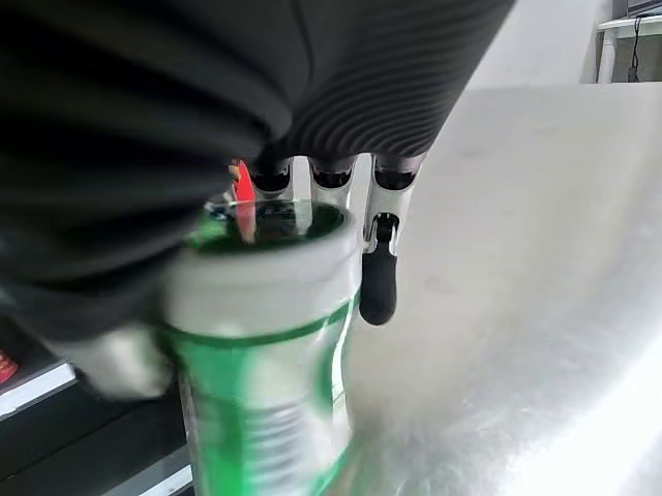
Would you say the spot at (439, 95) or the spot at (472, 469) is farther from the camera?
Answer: The spot at (472, 469) is more distant.
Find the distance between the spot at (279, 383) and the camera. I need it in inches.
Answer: The depth is 3.2in.
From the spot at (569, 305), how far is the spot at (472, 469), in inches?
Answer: 3.9in
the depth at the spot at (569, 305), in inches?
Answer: 6.4in, roughly.
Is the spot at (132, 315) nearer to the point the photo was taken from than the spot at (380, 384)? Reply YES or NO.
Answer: YES
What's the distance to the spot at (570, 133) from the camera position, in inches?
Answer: It's 12.1in away.
